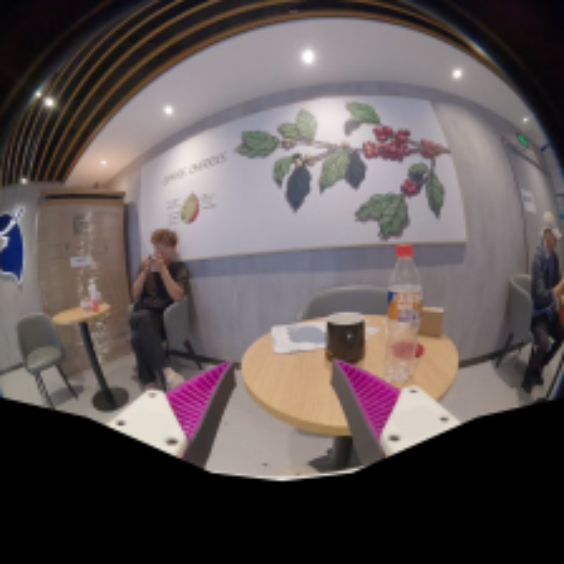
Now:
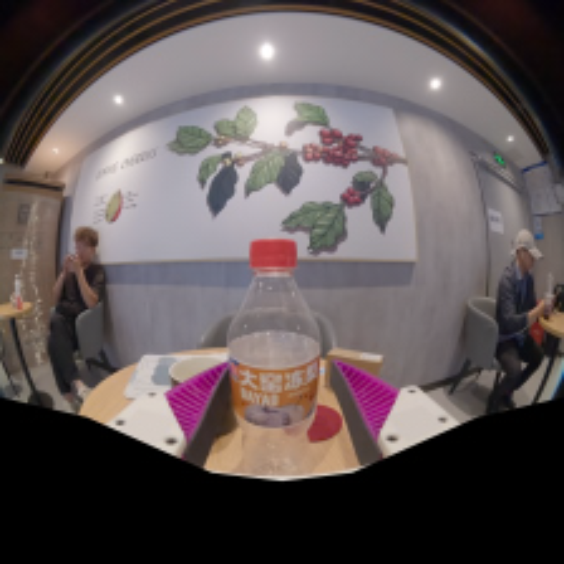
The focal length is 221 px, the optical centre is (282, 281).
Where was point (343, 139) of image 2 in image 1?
[394, 135]
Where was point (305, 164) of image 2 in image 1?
[367, 161]
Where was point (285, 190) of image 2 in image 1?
[354, 185]
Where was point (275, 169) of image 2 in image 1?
[343, 167]
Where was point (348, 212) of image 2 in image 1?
[408, 201]
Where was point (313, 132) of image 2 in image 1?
[368, 130]
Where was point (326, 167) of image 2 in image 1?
[384, 162]
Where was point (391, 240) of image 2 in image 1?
[445, 224]
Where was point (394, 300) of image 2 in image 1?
[451, 278]
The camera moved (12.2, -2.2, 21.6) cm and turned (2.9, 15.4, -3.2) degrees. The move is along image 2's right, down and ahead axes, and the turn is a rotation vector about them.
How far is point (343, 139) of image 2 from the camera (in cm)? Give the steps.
Match in image 1: (394, 135)
Lens distortion: too large to triangulate
Depth ≈ 120.4 cm
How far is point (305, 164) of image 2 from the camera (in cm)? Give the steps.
Match in image 1: (367, 161)
Lens distortion: too large to triangulate
Depth ≈ 122.5 cm
